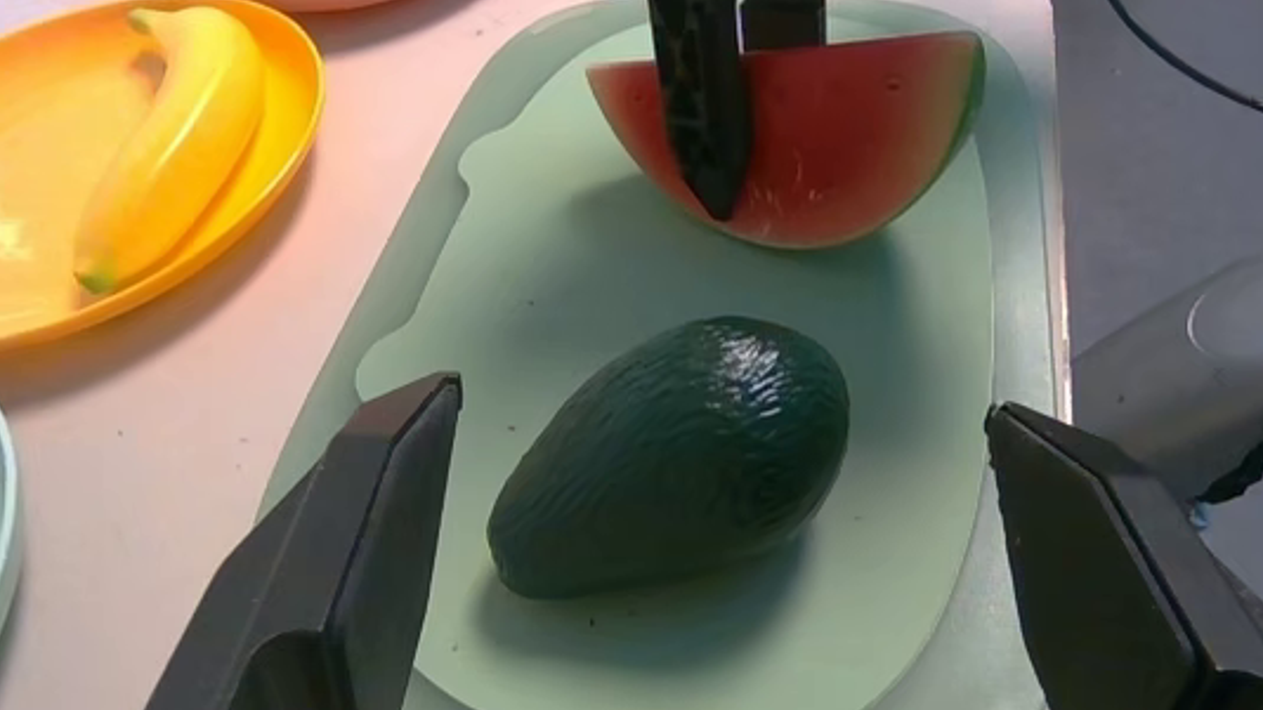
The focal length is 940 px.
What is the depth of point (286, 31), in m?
0.38
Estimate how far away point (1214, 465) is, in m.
0.39
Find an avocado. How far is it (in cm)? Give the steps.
Location: (690, 456)
Edges: (492, 517), (848, 398)
Apparent size = sqrt((848 - 492)^2 + (517 - 398)^2) = 375 px
Actual size: about 8.5 cm
Distance = focal length * actual size / apparent size = 940 * 8.5 / 375 = 21.3 cm
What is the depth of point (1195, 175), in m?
1.51
